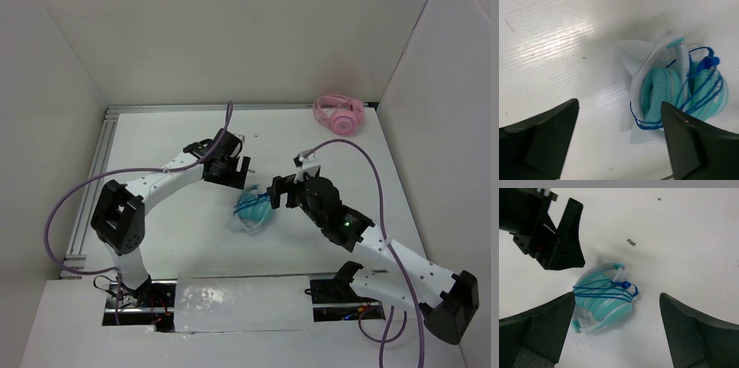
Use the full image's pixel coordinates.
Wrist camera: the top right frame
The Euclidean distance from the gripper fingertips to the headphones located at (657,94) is 0.059 metres.
